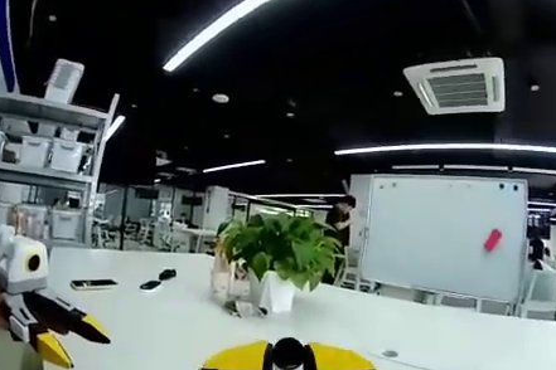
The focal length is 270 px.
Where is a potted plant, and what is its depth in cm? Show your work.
Pixel: (288, 251)
Edge pixels: (260, 213), (306, 285)
Size in the image = √((306 − 260)² + (285 − 213)²) = 85 px
Actual size ≈ 24.7 cm
Depth = focal length × actual size / size in the image = 270 × 24.7 / 85 = 78.5 cm
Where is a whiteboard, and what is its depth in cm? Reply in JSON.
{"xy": [430, 224], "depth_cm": 121.2}
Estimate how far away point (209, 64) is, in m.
2.58
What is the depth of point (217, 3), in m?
1.66
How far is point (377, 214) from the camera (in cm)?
142.3
